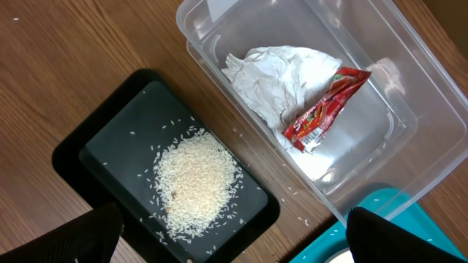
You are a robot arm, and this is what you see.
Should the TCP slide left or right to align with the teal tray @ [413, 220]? right
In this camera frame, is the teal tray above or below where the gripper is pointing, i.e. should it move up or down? down
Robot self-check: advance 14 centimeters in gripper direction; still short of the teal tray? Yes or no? yes
